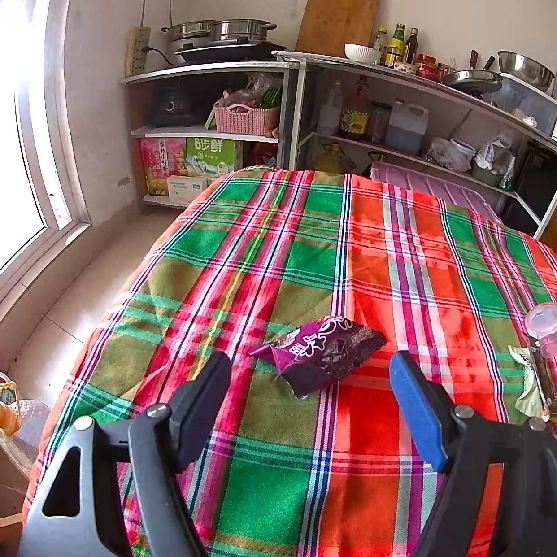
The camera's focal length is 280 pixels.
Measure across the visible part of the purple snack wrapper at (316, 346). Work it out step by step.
Actual size ≈ 3.4 cm
Edges: (305, 323), (334, 382)
Size in pixels = sqrt((334 - 305)^2 + (382 - 323)^2) = 66 px
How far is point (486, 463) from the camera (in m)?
0.05
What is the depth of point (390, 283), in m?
0.23
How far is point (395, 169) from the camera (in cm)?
102.1
